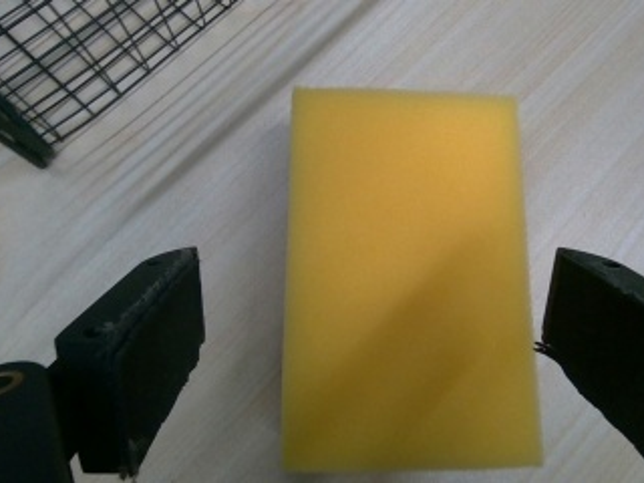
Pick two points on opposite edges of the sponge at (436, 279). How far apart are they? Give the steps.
True size: about 6.9 cm
Opposite edges: (286, 279), (528, 279)
Size in the image = 528 - 286 = 242 px
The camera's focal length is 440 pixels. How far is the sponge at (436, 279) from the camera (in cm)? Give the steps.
Distance = focal length * true size / size in the image = 440 * 6.9 / 242 = 12.5 cm
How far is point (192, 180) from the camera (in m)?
0.15
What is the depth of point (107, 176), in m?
0.15
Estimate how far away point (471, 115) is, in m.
0.13
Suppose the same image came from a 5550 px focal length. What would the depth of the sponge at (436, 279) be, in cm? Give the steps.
Distance = focal length * true size / size in the image = 5550 * 6.9 / 242 = 158.2 cm
